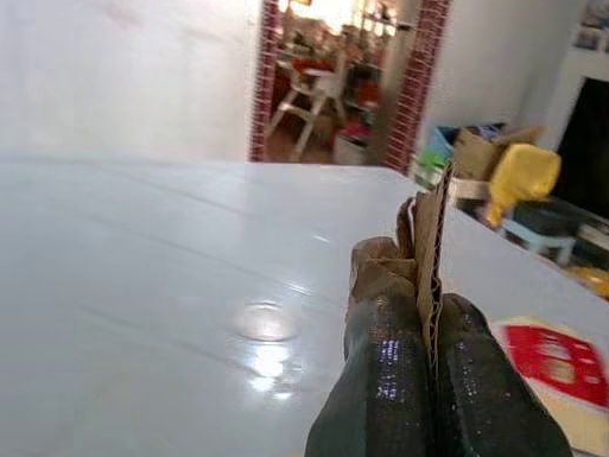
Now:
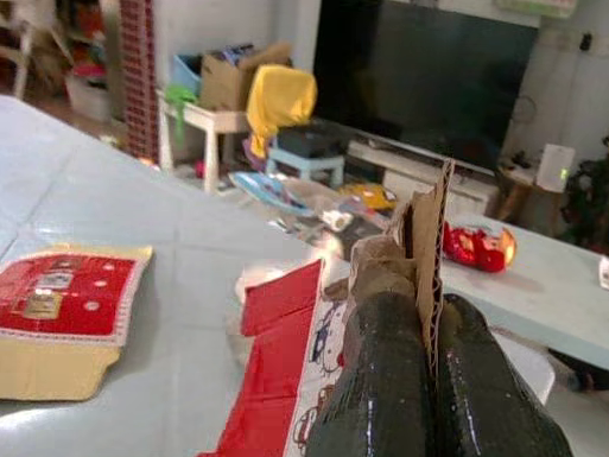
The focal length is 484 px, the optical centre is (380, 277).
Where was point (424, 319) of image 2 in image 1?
on the gripper
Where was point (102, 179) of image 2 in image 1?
[484, 251]
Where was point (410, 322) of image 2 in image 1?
on the gripper
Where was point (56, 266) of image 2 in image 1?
[543, 337]
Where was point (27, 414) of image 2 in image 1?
out of view
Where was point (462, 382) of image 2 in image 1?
on the gripper
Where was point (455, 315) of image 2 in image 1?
on the gripper
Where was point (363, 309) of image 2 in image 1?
on the gripper
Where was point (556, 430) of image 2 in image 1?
on the gripper
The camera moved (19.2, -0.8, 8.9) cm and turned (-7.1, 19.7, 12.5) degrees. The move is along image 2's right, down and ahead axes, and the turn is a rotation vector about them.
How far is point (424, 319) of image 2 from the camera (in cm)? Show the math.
Match in image 1: it moves with the camera, so can't triangulate
Depth by eye ~ 8.3 cm
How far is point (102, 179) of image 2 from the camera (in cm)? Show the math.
Match in image 1: (484, 251)
Lens distortion: small
With the camera's turn undone = (484, 251) rotated by (7.1, -19.7, -12.5) degrees = (302, 187)
Shift in x = 302 - 102 = 200 px
Pixels from centre = 302 - 380 = -78 px
Depth = (focal length * move right - pixels from centre * move ahead) / shift = (484 * 19.2 - (-78) * 8.9) / 200 = (9292.8 - (-694.2)) / 200 = 9987 / 200 = 49.9 cm
